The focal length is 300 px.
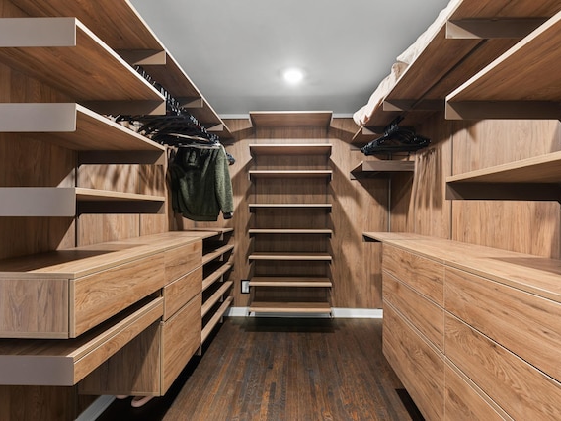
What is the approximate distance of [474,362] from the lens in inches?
39.1

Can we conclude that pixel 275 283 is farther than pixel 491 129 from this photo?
Yes

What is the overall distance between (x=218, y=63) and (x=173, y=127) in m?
0.68

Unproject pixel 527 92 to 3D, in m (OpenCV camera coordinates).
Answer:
(0.96, -0.46, 1.15)

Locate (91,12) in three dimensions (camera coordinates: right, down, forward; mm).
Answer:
(-788, -826, 1291)

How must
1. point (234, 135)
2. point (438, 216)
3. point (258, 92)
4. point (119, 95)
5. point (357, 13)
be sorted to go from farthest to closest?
point (234, 135), point (258, 92), point (438, 216), point (357, 13), point (119, 95)

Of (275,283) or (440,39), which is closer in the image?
(440,39)

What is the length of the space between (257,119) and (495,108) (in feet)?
7.50

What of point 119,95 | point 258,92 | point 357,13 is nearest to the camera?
point 119,95

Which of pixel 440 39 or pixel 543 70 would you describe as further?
pixel 440 39

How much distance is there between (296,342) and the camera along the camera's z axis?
2.69 m

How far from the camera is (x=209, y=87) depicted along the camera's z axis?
9.32 ft

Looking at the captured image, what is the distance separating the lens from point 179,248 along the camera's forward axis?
179 centimetres

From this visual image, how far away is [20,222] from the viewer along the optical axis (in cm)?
124

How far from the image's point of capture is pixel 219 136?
325cm

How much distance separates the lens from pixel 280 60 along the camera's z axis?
231 centimetres

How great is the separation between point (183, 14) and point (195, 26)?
0.12 metres

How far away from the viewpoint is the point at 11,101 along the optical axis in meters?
1.20

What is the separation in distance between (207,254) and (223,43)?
1592 mm

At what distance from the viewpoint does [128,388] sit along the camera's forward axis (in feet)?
5.04

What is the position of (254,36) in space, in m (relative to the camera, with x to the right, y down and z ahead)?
(-0.17, -1.16, 2.02)

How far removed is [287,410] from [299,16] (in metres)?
2.33

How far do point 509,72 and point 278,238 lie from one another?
8.57 ft
